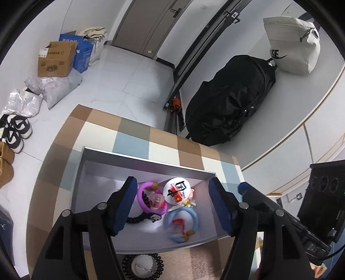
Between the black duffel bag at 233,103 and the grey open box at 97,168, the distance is 439 mm.
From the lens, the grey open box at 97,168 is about 142 mm away.
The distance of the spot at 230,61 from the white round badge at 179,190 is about 559 mm.
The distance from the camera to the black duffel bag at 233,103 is 407 mm.
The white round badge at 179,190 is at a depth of 183 mm.
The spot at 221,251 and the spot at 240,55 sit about 643 mm from each other.
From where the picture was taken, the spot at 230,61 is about 443 mm away.
